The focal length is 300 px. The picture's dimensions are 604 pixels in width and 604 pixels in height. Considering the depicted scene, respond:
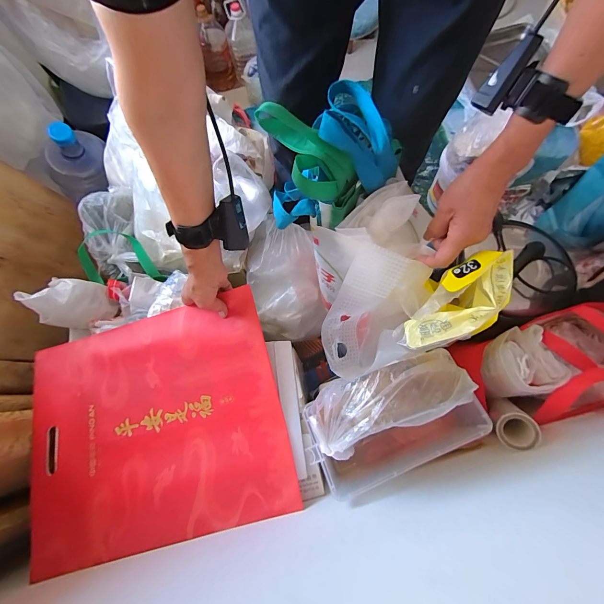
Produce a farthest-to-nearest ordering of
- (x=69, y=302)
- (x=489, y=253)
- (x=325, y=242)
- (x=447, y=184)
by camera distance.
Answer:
(x=447, y=184), (x=69, y=302), (x=325, y=242), (x=489, y=253)

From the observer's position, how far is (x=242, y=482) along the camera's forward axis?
47.7 cm

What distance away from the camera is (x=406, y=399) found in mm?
361

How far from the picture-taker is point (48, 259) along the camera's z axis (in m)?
0.820

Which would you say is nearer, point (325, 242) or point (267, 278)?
point (325, 242)

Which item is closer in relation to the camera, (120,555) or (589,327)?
(120,555)

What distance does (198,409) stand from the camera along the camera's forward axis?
524mm

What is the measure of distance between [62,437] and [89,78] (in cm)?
118.8

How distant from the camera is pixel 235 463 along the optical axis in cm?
49.0

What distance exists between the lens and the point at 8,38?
41.89 inches

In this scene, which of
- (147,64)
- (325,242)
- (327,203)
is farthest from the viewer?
(325,242)

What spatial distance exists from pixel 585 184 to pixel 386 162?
2.058 feet

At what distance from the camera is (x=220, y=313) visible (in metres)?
0.535

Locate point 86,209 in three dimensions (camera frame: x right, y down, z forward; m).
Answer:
(-0.514, -0.221, 0.719)

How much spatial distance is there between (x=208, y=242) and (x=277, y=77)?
0.298 meters

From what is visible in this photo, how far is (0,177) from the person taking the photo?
766mm

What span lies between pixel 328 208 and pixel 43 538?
27.19 inches

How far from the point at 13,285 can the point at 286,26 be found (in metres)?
0.810

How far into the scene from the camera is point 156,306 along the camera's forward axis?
59.8cm

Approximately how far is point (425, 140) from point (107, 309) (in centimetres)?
76.7

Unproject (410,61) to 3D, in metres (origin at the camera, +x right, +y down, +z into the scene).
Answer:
(0.159, -0.353, 0.442)

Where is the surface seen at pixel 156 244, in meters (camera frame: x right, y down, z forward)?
(-0.338, -0.135, 0.702)

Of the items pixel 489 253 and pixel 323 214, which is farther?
pixel 323 214
